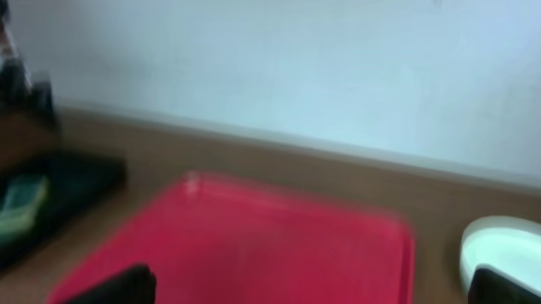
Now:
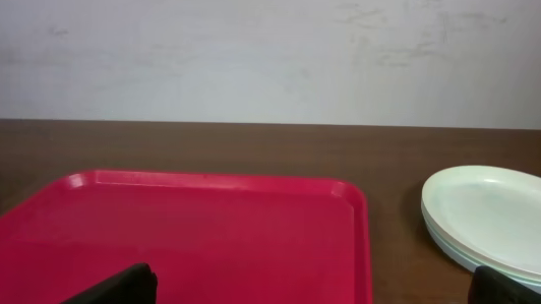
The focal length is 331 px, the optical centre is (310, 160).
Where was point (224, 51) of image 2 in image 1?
[309, 88]
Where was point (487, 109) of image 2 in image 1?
[537, 168]
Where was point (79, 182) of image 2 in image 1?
[192, 189]
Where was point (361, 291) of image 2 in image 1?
out of view
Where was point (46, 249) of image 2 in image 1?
[175, 239]
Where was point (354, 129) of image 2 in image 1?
[411, 168]
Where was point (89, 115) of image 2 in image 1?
[191, 122]
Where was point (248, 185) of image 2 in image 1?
[319, 210]
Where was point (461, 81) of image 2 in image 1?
[515, 142]
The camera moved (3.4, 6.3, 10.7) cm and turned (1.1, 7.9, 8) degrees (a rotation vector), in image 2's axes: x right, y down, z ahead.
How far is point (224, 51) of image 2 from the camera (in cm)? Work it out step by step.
Same point in image 1: (309, 88)
Lens distortion: small
With the camera's turn undone = (309, 88) rotated by (-1.1, -7.9, -8) degrees = (254, 98)
Disparity in y = 98 − 51 = 47 px
Pixels from centre = 98 − 160 = -62 px
Depth = (focal length × move down − pixels from centre × move ahead) ÷ disparity = (331 × 6.3 − (-62) × 10.7) ÷ 47 = (2085.3 − (-663.4)) ÷ 47 = 2748.7 ÷ 47 = 58.5 cm
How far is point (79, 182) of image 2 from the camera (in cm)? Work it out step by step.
Same point in image 1: (192, 189)
Lens distortion: small
With the camera's turn undone = (192, 189) rotated by (-1.1, -7.9, -8) degrees = (143, 218)
Disparity in x = 143 − 79 = 64 px
Pixels from centre = 143 − 310 = -167 px
Depth = (focal length × move right − pixels from centre × move ahead) ÷ disparity = (331 × 3.4 − (-167) × 10.7) ÷ 64 = (1125.4 − (-1786.9)) ÷ 64 = 2912.3 ÷ 64 = 45.5 cm
